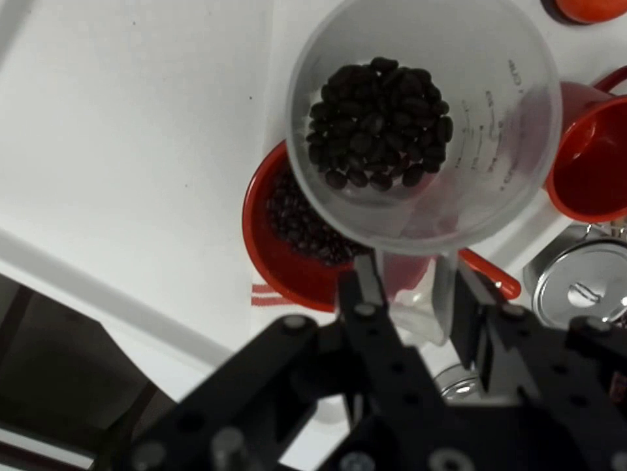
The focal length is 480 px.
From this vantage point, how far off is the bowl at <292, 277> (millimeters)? 400 mm.
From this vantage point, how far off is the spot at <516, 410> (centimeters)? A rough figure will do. 9 cm.
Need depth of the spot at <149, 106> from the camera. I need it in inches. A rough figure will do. 15 in.
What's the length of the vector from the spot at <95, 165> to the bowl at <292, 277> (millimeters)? 184 mm.
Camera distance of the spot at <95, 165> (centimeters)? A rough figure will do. 39 cm.
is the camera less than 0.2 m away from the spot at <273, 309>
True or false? False.
